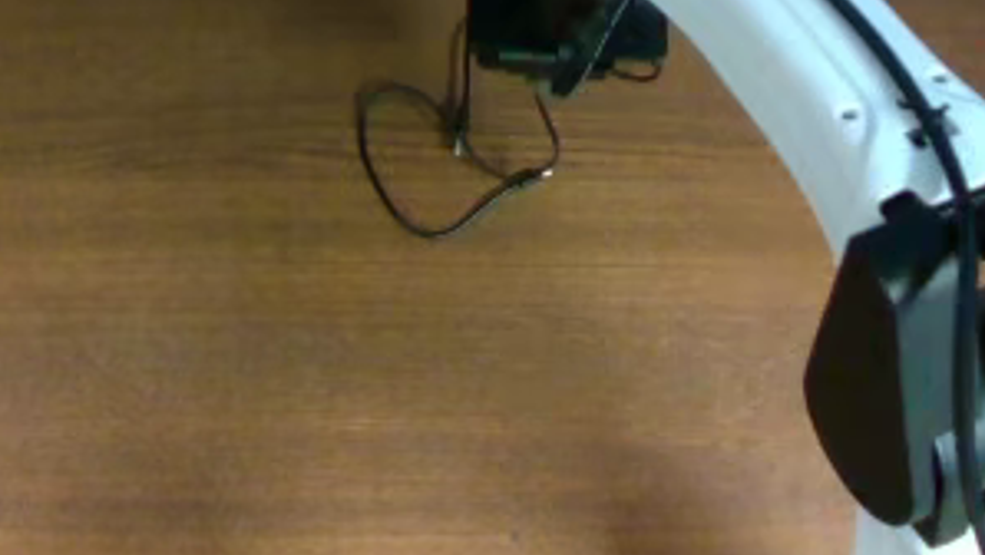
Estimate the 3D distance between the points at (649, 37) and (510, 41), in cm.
7.1
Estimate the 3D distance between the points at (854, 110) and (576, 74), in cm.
28.3
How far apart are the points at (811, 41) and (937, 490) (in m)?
0.155
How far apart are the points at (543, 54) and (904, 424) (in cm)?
31.9
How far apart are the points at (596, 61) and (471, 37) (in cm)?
7.0
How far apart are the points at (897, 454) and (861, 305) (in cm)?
5.6
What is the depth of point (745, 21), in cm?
54.1
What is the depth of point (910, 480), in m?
0.493
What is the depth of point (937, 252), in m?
0.464
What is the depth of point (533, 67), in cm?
78.1
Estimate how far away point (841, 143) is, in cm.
50.2
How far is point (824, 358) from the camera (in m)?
0.523
